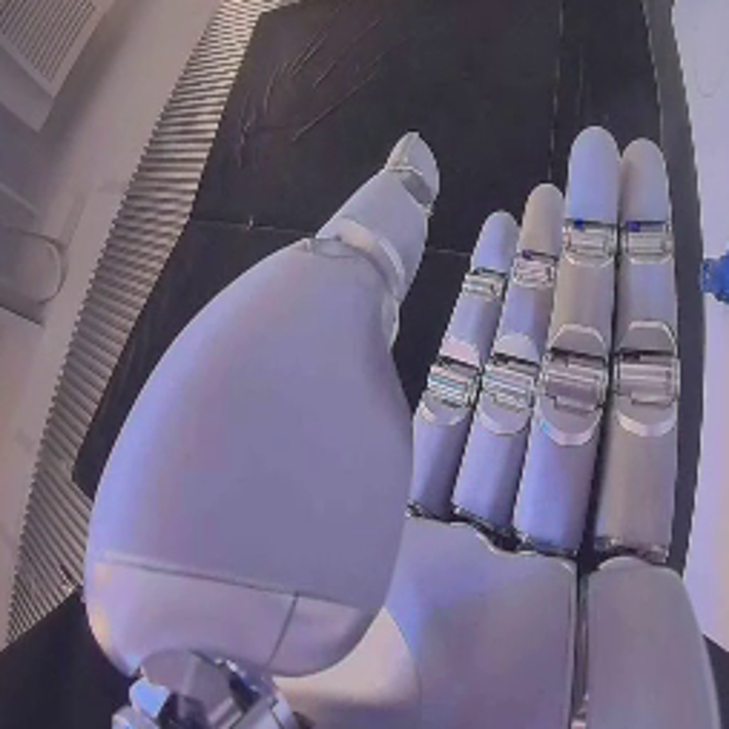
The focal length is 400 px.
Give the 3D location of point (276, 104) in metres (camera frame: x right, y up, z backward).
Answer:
(-0.287, 0.662, -1.117)

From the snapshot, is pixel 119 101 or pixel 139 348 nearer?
pixel 139 348

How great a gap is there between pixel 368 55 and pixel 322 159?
306mm

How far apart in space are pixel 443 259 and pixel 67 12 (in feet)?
7.250

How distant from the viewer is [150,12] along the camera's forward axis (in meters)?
1.689

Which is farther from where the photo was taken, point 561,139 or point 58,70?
point 58,70

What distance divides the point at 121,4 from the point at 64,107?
0.662m

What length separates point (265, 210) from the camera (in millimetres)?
1041

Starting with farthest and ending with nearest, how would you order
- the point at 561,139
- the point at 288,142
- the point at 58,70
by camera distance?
the point at 58,70, the point at 288,142, the point at 561,139

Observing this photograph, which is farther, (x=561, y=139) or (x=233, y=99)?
(x=233, y=99)

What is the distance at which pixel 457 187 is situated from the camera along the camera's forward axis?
0.799 metres

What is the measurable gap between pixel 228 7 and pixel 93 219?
1.024m

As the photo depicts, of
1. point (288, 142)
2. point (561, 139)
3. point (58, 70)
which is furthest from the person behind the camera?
point (58, 70)

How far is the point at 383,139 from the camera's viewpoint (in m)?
0.915

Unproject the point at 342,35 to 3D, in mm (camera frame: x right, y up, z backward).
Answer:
(-73, 834, -1059)

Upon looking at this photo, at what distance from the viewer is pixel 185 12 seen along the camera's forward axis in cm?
164.7

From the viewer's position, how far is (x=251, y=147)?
1.126m

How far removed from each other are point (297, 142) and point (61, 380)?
3.905 ft

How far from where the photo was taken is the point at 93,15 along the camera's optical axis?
1.483m

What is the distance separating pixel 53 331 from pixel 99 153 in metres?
0.711

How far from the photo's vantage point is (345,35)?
1.053 meters

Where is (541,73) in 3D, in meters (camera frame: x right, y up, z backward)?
(0.418, 0.535, -0.748)

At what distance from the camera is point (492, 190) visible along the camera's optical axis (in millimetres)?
759
